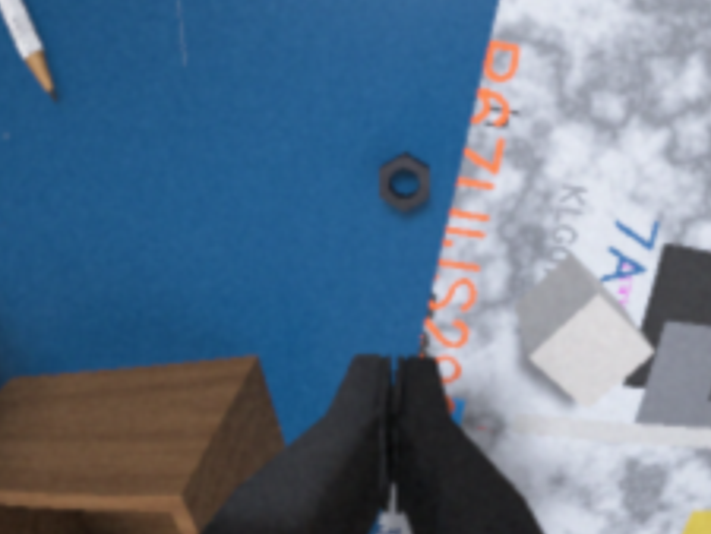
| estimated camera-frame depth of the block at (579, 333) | 17cm |
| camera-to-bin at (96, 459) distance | 18cm |
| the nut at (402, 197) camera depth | 20cm |
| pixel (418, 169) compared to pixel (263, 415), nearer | pixel (418, 169) |
